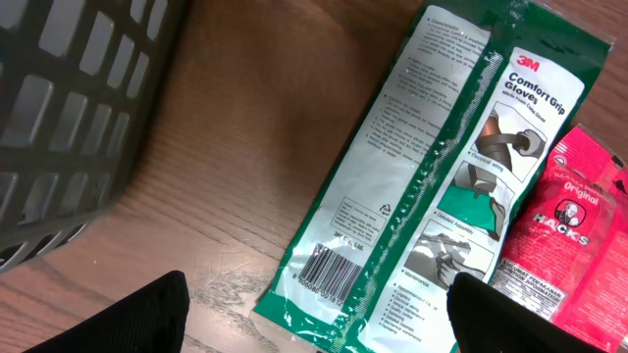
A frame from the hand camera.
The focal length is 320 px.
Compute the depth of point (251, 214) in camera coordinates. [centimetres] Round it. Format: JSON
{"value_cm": 23}
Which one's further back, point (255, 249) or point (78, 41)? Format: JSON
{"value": "point (255, 249)"}
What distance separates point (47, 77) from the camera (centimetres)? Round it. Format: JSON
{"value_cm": 12}
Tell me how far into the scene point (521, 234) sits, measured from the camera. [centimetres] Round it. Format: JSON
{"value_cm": 22}
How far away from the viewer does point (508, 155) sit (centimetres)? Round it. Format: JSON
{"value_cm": 22}
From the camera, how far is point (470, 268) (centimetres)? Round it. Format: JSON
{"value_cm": 22}
